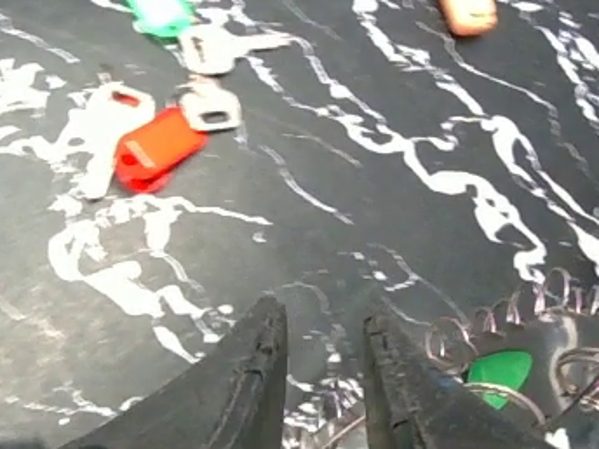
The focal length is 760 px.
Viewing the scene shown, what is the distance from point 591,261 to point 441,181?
0.296 ft

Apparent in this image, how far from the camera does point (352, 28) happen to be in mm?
382

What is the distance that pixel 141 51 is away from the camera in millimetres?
343

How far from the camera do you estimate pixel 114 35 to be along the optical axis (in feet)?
1.122

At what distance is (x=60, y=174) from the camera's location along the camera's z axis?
1.033 feet

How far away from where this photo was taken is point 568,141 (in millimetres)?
402

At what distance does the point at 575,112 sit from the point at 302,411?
0.227 meters

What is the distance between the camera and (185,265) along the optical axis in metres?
0.319

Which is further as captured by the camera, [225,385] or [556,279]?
[556,279]

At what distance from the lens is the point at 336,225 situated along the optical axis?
34.5cm

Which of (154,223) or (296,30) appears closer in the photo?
(154,223)

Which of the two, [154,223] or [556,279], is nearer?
[154,223]

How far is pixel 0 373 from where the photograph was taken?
285 millimetres

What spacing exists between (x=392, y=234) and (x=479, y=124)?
0.083 metres

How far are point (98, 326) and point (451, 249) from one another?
166mm

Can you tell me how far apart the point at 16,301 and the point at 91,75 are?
0.342 feet

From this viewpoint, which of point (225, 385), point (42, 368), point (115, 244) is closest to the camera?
point (225, 385)

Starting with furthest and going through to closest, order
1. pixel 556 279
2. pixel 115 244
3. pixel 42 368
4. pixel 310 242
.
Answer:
pixel 556 279 → pixel 310 242 → pixel 115 244 → pixel 42 368

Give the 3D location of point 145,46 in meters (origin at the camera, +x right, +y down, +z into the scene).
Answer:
(-0.070, -0.081, 0.345)

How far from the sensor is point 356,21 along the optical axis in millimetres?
385

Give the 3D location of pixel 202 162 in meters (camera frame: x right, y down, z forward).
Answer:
(-0.042, -0.027, 0.335)

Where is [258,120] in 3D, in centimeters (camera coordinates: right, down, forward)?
(-1.8, -4.8, 35.0)

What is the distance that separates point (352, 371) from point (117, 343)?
0.099 m
